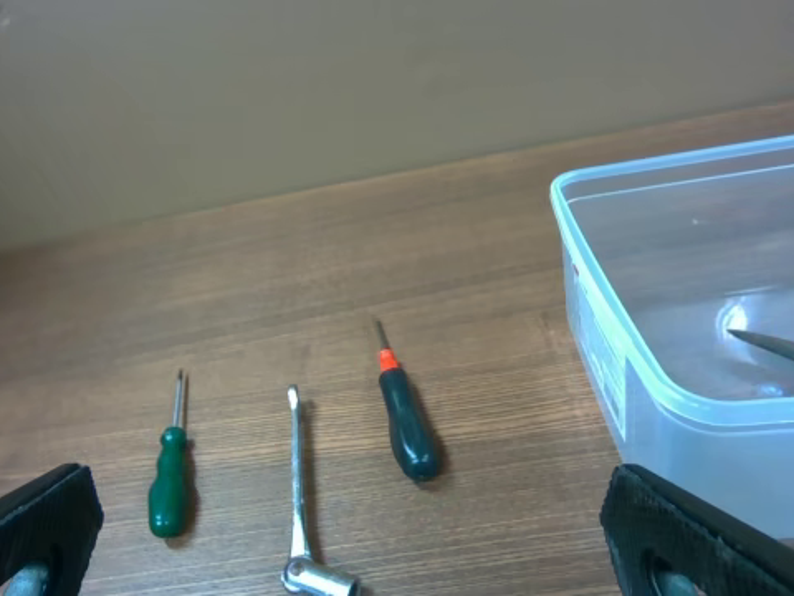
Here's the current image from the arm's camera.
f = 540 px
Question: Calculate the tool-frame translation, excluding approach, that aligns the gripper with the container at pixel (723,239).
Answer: Right 21.7 centimeters, then down 3.4 centimeters

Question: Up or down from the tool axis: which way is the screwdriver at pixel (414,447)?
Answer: Down

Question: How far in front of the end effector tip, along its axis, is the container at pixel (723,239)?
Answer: 22.7 centimeters

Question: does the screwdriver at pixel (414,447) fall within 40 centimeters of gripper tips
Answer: Yes

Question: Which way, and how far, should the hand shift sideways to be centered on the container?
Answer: Right 21.7 centimeters

